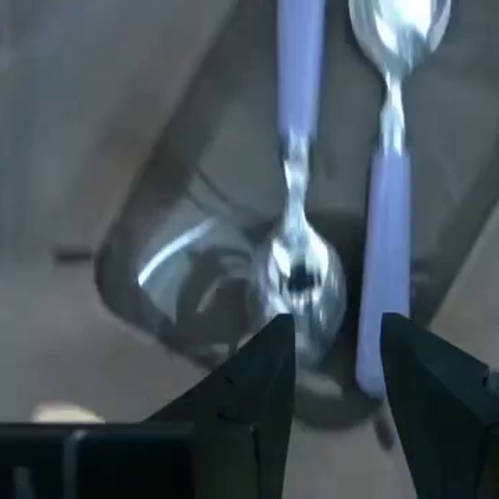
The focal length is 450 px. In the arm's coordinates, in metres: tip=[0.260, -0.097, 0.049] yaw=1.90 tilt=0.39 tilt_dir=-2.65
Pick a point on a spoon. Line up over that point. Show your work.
Spoon: pixel (398, 25)
Where the gripper would land: (341, 308)
Offset right in the image ≈ 0.020 m
Offset up in the image ≈ 0.098 m
Image right, in the arm's axes = (cos(yaw), sin(yaw)) = (cos(1.90), sin(1.90)) = (-0.323, 0.946)
Image up, in the arm's axes = (-sin(yaw), cos(yaw)) = (-0.946, -0.323)
Move = offset right × image right + offset up × image up = 0.020 × (-0.323, 0.946) + 0.098 × (-0.946, -0.323) = (-0.099, -0.013) m
Target = tip + move = (0.260, -0.097) + (-0.099, -0.013) = (0.161, -0.110) m
Length of the move = √((-0.099)² + (-0.013)²) = 0.100 m
Lined up already (within 0.02 m)? 0.100 ≥ 0.02, so no
